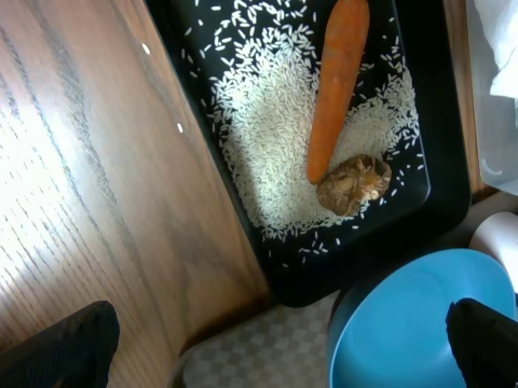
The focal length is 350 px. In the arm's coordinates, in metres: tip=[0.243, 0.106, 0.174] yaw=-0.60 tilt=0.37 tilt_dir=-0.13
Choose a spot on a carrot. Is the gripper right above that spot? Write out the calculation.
Carrot: at (335, 87)
Going straight down, the gripper lands at: (202, 172)
Gap right in the image ≈ 0.092 m
Gap up in the image ≈ 0.063 m
Image right, in the arm's axes = (cos(yaw), sin(yaw)) = (cos(-0.60), sin(-0.60)) = (0.825, -0.565)
Image up, in the arm's axes = (-sin(yaw), cos(yaw)) = (0.565, 0.825)
Move = gap right × image right + gap up × image up = 0.092 × (0.825, -0.565) + 0.063 × (0.565, 0.825) = (0.111, 0.000) m
Target = tip + move = (0.243, 0.106) + (0.111, 0.000) = (0.354, 0.106) m
Distance to move = √(0.111² + 0.000²) = 0.111 m
Lined up (within 0.02 m)? 0.111 ≥ 0.02, so no
